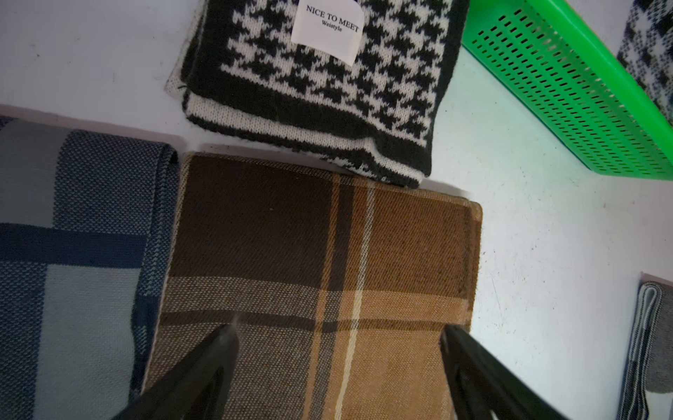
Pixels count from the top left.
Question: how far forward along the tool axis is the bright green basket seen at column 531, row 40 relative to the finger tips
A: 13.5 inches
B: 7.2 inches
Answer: B

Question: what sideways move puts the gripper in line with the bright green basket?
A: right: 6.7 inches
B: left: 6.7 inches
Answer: A

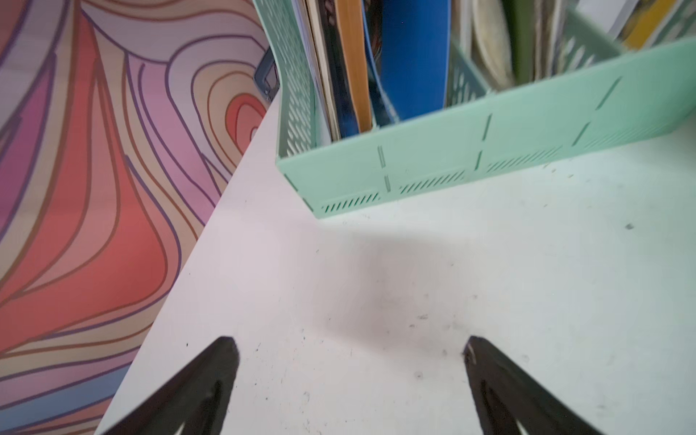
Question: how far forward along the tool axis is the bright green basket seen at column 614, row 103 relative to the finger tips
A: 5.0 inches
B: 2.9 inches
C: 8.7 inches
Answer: A

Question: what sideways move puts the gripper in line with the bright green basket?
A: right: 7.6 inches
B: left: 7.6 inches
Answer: A

